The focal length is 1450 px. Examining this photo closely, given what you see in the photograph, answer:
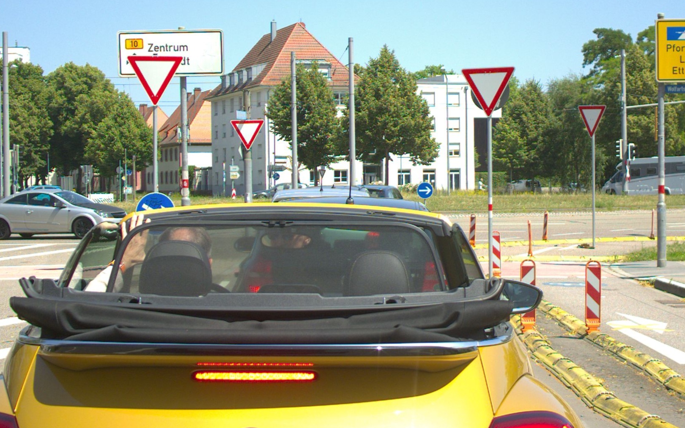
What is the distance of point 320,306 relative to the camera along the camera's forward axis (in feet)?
15.3

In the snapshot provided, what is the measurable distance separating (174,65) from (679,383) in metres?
12.2

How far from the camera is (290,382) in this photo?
3357mm

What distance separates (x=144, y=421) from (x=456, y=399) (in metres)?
0.76

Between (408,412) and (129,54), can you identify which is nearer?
(408,412)

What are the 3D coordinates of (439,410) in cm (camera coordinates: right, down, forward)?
(24, 47, 350)

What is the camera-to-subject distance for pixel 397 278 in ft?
15.3

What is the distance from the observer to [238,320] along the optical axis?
12.7 feet

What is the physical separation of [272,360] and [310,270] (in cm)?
96

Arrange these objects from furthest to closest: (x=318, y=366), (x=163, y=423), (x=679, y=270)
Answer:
1. (x=679, y=270)
2. (x=318, y=366)
3. (x=163, y=423)

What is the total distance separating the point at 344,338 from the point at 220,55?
22.1 meters

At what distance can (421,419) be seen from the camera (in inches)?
135

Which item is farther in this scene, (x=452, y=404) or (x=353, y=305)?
(x=353, y=305)

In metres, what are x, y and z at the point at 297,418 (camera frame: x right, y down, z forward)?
(-0.11, 0.48, 3.45)

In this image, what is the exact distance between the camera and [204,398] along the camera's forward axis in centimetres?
351

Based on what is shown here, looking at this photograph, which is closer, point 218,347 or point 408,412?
point 408,412

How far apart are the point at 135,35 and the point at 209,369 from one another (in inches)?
882

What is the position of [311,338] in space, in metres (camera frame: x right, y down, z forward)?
(-0.08, 0.32, 3.76)

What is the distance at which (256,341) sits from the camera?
362 cm

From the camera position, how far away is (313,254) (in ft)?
15.2

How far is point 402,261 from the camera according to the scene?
463cm

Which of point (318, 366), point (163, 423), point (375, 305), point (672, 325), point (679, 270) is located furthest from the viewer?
point (679, 270)

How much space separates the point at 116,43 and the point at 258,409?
22367 millimetres
